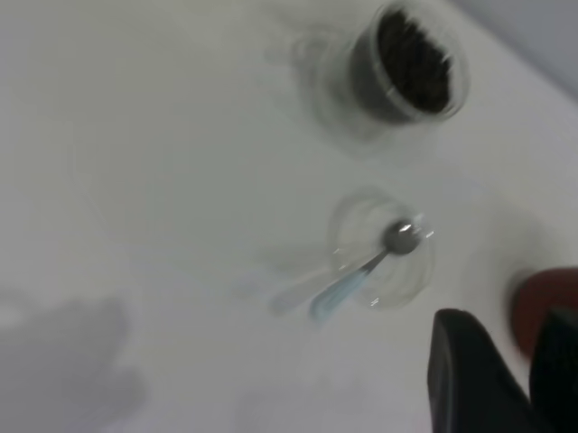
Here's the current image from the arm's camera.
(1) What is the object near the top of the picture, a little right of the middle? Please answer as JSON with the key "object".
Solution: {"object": "clear container with dark contents"}
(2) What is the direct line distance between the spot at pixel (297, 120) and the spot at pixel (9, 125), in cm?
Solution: approx. 18 cm
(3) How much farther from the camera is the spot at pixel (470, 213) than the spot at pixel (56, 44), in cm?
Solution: approx. 15 cm
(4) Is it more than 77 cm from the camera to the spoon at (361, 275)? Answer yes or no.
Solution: no
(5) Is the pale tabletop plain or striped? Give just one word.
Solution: Plain
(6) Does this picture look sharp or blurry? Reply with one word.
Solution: Blurry
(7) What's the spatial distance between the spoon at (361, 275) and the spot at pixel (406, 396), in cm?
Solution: approx. 9 cm
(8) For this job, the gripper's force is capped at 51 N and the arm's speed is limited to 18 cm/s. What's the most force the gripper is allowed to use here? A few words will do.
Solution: At most 51 N
